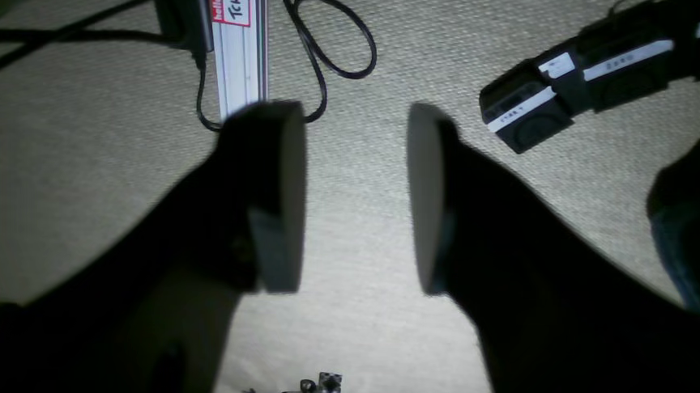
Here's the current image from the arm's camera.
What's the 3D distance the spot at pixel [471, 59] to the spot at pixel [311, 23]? Around 24.0 cm.
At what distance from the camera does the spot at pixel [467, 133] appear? Around 73.2 cm.
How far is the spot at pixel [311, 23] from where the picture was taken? Around 62.8 cm.
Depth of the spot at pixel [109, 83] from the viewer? Around 76.3 cm.
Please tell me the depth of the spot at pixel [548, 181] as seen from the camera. Around 77.2 cm.
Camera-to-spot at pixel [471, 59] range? Around 64.0 cm.
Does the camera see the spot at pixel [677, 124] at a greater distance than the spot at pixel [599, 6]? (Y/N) Y.
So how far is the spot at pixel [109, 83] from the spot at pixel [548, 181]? Around 78.3 cm.
